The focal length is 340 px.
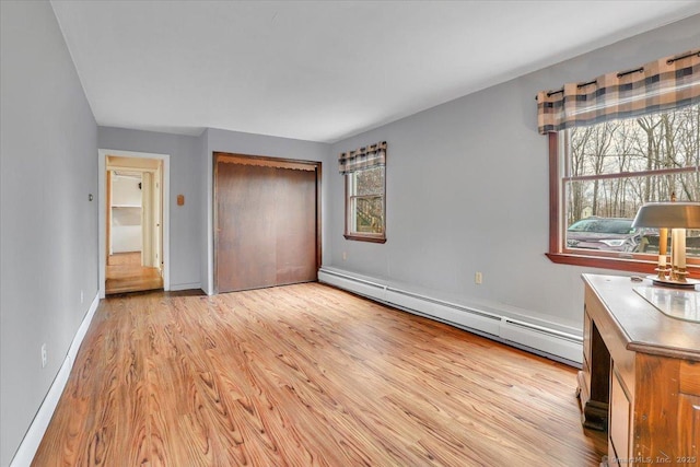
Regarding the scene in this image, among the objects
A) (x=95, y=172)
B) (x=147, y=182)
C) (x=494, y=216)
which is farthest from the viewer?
(x=147, y=182)

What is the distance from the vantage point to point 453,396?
217cm

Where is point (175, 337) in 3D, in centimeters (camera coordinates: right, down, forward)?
(-167, 99, 323)

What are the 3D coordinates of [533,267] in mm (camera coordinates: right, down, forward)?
(1624, 301, 3000)

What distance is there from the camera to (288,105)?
3918mm

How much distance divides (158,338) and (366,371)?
205 cm

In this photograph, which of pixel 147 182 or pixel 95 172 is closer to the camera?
pixel 95 172

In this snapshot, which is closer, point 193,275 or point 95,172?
point 95,172

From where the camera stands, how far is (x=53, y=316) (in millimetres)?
2104

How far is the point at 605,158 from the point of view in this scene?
2646mm

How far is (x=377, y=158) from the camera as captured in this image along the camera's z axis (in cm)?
477

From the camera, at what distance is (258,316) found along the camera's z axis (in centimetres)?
390

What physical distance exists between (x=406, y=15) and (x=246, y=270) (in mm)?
4181

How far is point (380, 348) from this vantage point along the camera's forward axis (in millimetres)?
2967

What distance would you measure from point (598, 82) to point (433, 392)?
8.37 ft

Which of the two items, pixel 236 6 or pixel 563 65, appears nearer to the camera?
pixel 236 6

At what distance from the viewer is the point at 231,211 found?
16.8ft

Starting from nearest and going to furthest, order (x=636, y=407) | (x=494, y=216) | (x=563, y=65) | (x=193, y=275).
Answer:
(x=636, y=407) < (x=563, y=65) < (x=494, y=216) < (x=193, y=275)

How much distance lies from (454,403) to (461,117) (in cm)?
279

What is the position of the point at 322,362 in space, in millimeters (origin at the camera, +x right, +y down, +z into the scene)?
(-221, 1021, 2678)

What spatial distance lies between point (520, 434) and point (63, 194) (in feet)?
11.0

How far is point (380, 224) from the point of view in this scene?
496 centimetres

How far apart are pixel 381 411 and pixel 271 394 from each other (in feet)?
2.35
